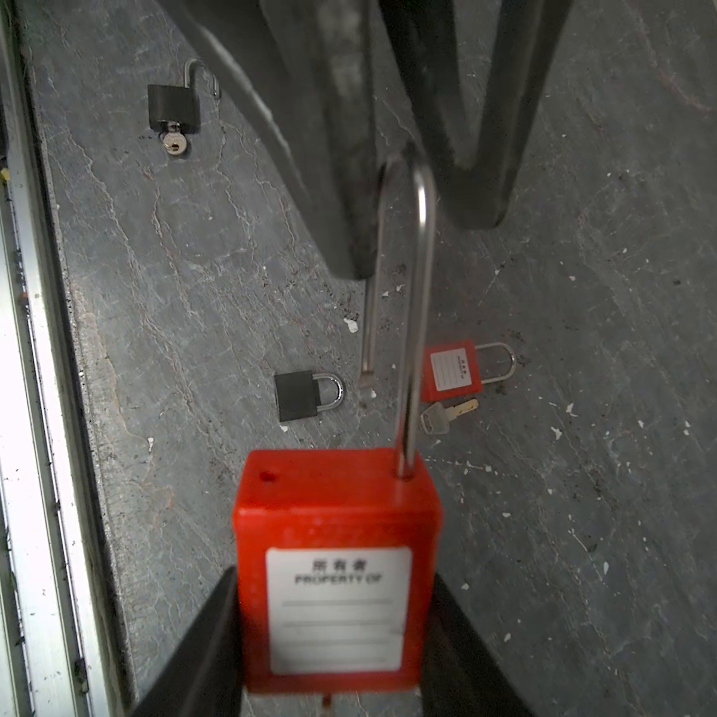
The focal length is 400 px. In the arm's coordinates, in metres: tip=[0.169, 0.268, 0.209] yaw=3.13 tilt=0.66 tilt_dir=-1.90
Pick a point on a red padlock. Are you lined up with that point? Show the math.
Red padlock: pixel (335, 514)
Spot straight below the gripper: (327, 588)
Error right in the image ≈ -0.004 m
Error up in the image ≈ 0.021 m
Image right, in the arm's axes = (cos(yaw), sin(yaw)) = (cos(3.13), sin(3.13)) = (-1.000, 0.012)
Image up, in the arm's axes = (-sin(yaw), cos(yaw)) = (-0.012, -1.000)
Move = error right × image right + error up × image up = -0.004 × (-1.000, 0.012) + 0.021 × (-0.012, -1.000) = (0.004, -0.021) m
New position = tip + move = (0.169, 0.268) + (0.004, -0.021) = (0.173, 0.247) m
Length of the move = √(0.004² + (-0.021)²) = 0.021 m
Lined up (within 0.02 m)? 0.021 ≥ 0.02, so no
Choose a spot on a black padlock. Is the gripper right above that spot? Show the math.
Black padlock: pixel (295, 386)
Spot straight below the gripper: (327, 588)
Error right in the image ≈ 0.021 m (measured parallel to the ground, though from here the point appears left of the landing spot)
Error up in the image ≈ 0.061 m
Image right, in the arm's axes = (cos(yaw), sin(yaw)) = (cos(3.13), sin(3.13)) = (-1.000, 0.012)
Image up, in the arm's axes = (-sin(yaw), cos(yaw)) = (-0.012, -1.000)
Move = error right × image right + error up × image up = 0.021 × (-1.000, 0.012) + 0.061 × (-0.012, -1.000) = (-0.022, -0.061) m
New position = tip + move = (0.169, 0.268) + (-0.022, -0.061) = (0.147, 0.207) m
Length of the move = √((-0.022)² + (-0.061)²) = 0.065 m
Lined up (within 0.02 m)? 0.065 ≥ 0.02, so no
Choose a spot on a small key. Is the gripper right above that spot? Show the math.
Small key: pixel (438, 416)
Spot straight below the gripper: (327, 588)
Error right in the image ≈ 0.138 m
Error up in the image ≈ 0.042 m
Image right, in the arm's axes = (cos(yaw), sin(yaw)) = (cos(3.13), sin(3.13)) = (-1.000, 0.012)
Image up, in the arm's axes = (-sin(yaw), cos(yaw)) = (-0.012, -1.000)
Move = error right × image right + error up × image up = 0.138 × (-1.000, 0.012) + 0.042 × (-0.012, -1.000) = (-0.139, -0.040) m
New position = tip + move = (0.169, 0.268) + (-0.139, -0.040) = (0.030, 0.228) m
Length of the move = √((-0.139)² + (-0.040)²) = 0.145 m
Lined up (within 0.02 m)? 0.145 ≥ 0.02, so no
